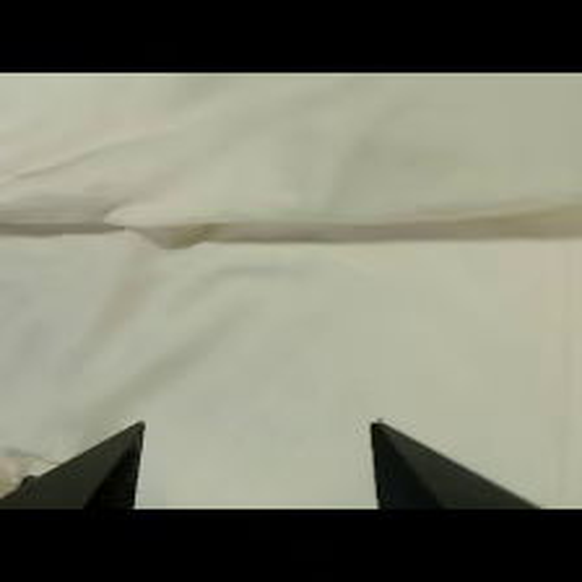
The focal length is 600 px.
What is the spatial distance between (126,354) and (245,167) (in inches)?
5.95

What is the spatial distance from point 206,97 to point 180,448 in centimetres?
20.3

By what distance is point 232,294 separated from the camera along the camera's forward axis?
1.024 ft

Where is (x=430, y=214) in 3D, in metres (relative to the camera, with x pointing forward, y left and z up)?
(0.241, -0.072, 0.044)

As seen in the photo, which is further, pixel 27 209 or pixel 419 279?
pixel 27 209

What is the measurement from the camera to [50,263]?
0.400m

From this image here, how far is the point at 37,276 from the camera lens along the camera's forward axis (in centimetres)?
41.2

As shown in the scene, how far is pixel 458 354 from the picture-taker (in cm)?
24.9

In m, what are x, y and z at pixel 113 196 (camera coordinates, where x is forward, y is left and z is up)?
(0.343, 0.080, 0.074)

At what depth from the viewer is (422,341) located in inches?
10.10

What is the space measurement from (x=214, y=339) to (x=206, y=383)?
2.9cm

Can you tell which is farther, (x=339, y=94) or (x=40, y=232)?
(x=40, y=232)

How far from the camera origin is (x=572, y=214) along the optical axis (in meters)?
0.212

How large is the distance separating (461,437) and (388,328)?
5.6cm

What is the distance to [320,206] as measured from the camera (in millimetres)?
269

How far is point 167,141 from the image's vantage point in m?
0.313

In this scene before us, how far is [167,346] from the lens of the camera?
352mm

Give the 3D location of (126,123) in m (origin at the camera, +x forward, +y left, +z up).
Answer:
(0.327, 0.069, 0.110)

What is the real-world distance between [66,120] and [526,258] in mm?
266

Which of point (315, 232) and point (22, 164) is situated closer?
point (315, 232)

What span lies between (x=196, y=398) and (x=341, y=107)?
0.182 metres
